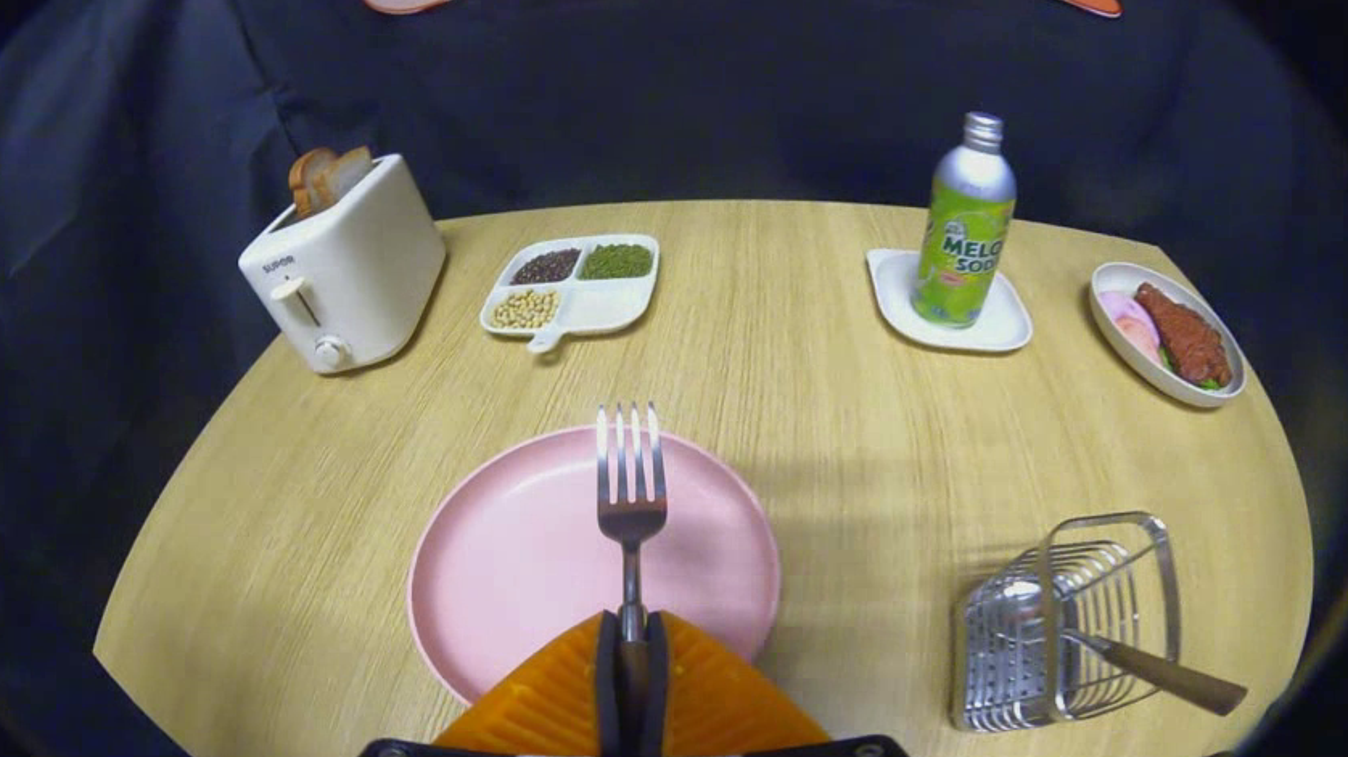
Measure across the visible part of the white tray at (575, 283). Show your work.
True size ≈ 16.6 cm
Edge pixels: (480, 313), (658, 269)
Size in pixels = √((658 − 480)² + (313 − 269)²) = 183 px
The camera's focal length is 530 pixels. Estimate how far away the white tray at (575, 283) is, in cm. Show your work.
Distance = focal length × true size ÷ size in pixels = 530 × 16.6 ÷ 183 = 48.1 cm
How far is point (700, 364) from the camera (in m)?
0.383
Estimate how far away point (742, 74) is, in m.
0.500
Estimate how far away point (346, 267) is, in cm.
36.7
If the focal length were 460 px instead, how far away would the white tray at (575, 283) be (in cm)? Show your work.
Distance = focal length × true size ÷ size in pixels = 460 × 16.6 ÷ 183 = 41.7 cm
